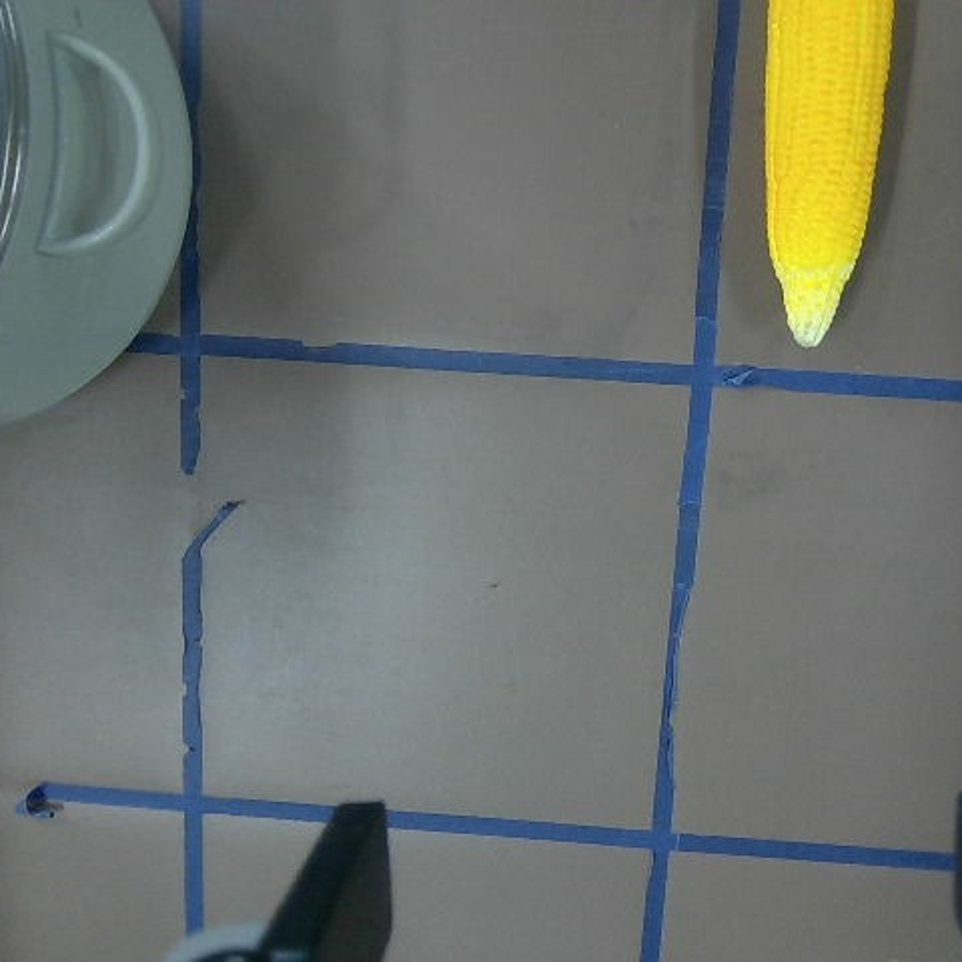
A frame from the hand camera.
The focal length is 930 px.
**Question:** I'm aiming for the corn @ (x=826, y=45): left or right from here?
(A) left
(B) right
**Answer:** B

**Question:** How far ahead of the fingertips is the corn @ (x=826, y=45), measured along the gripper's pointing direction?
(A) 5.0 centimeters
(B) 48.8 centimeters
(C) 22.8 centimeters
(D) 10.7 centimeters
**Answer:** C

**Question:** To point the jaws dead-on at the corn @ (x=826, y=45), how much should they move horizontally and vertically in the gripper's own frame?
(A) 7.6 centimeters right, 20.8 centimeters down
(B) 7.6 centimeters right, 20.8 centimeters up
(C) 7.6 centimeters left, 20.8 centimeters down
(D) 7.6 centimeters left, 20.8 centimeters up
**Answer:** B

